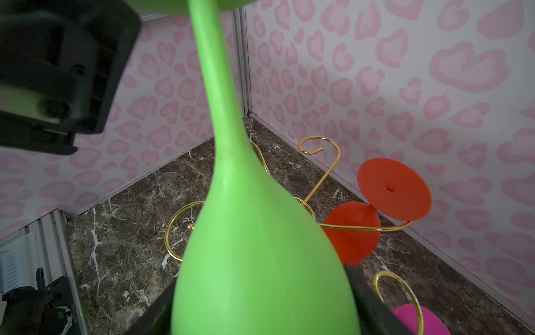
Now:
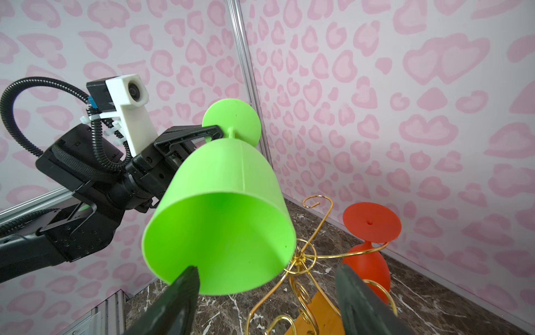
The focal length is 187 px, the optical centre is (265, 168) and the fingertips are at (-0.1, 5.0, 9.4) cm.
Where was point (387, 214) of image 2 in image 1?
[411, 179]
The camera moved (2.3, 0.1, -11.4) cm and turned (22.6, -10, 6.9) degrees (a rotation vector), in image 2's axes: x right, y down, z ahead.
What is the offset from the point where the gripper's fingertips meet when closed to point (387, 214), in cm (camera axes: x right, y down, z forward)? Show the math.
Match in image 1: (411, 179)
Lens distortion: small
Without the rotation = (411, 179) rotated by (-22.6, 10, -6.9) degrees = (498, 243)
Disparity in x = 498 - 387 = 111 px
Pixels from centre = 498 - 265 = 233 px
Depth = (focal length * move right - pixels from centre * move ahead) / disparity = (187 * 2.3 - 233 * (-11.4)) / 111 = (430.1 - (-2656.2)) / 111 = 3086.3 / 111 = 27.8 cm
Right of the camera ≈ 18.1 cm
Down from the camera ≈ 6.4 cm
From the fingertips = (right, down, depth) - fingertips = (18.1, 6.4, 27.8) - (-0.1, 5.0, 9.4) = (18.2, 1.4, 18.4) cm
Is that point where the fingertips would close? no
